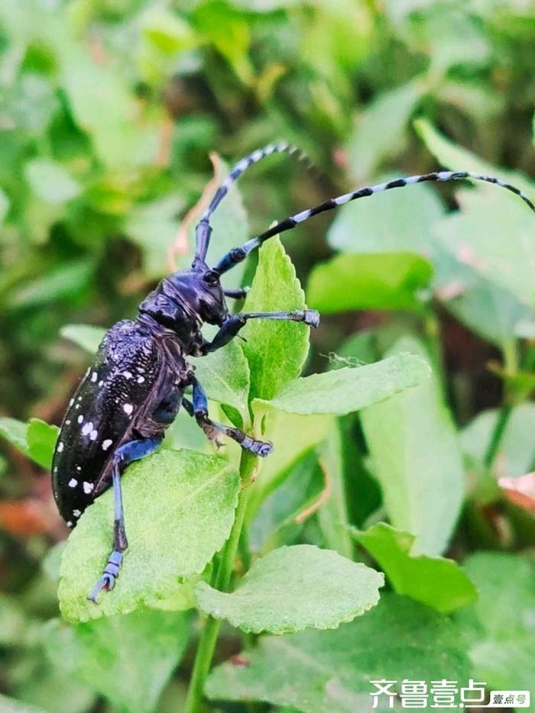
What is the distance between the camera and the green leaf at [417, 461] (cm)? 14.7
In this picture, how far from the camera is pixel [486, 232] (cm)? 16.1
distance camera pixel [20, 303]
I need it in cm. 21.2
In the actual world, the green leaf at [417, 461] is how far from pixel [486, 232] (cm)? 3.6
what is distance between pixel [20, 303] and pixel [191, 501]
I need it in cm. 10.1
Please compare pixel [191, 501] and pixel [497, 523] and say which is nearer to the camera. pixel [191, 501]
